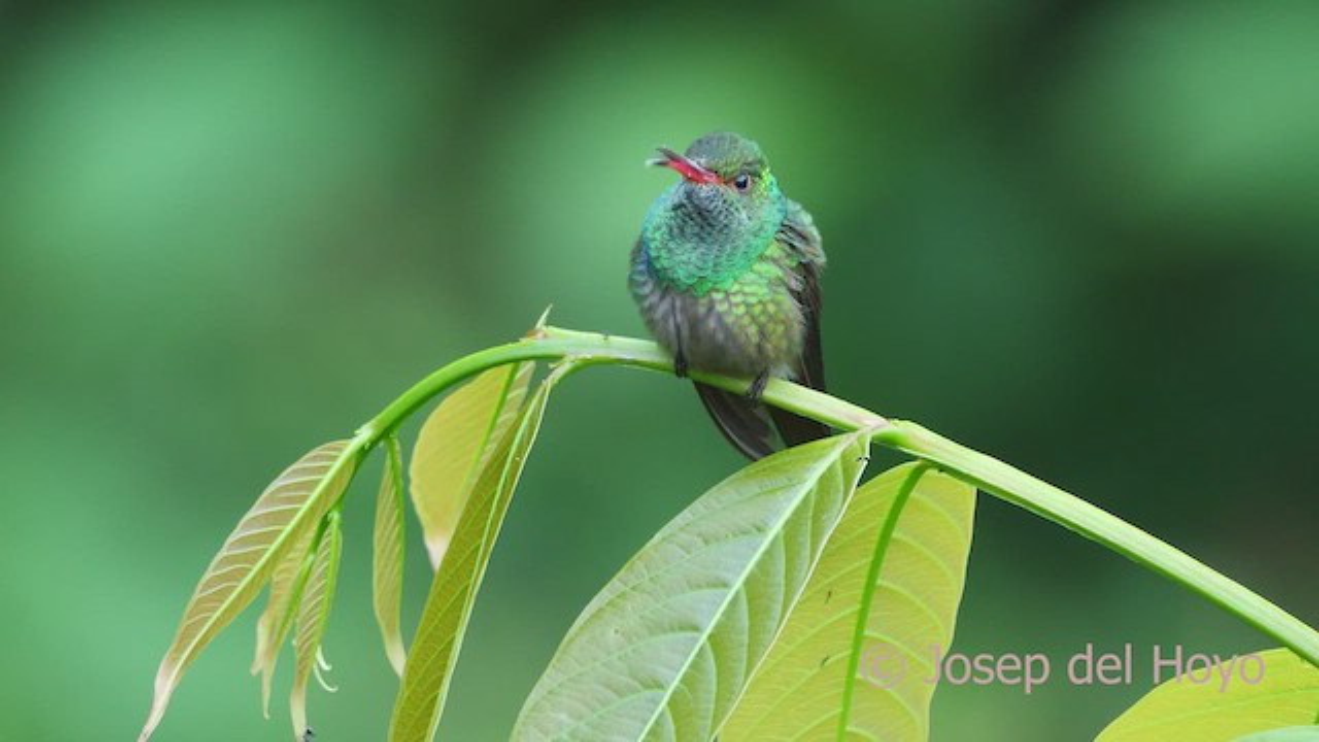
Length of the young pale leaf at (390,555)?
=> 0.048 m
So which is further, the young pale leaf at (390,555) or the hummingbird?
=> the hummingbird
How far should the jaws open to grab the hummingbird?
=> 0.045 m
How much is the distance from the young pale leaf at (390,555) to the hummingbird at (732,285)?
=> 0.129 m
